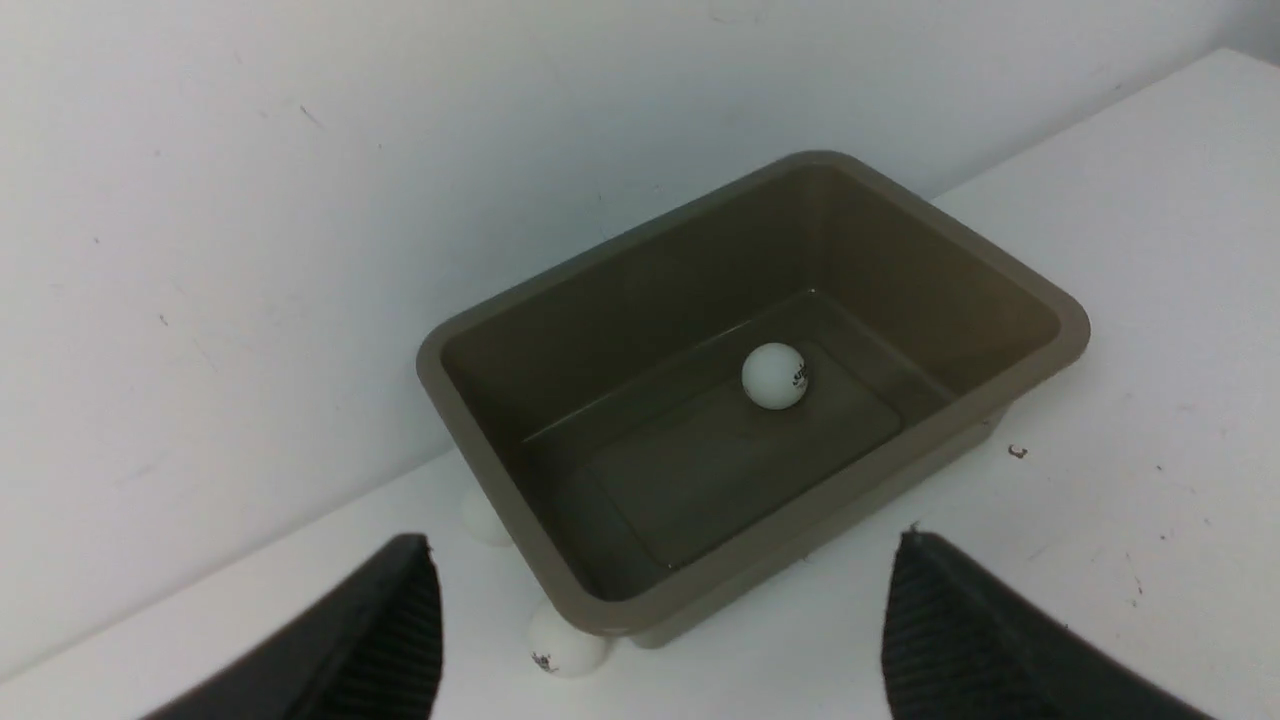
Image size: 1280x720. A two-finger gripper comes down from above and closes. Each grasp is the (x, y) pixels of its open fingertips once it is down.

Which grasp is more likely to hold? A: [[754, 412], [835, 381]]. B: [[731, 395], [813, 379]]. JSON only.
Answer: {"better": "B", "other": "blocked"}

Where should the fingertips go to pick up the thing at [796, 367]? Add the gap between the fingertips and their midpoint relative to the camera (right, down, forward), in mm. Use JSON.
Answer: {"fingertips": [[727, 396], [823, 393]], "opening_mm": 59, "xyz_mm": [81, 15, 560]}

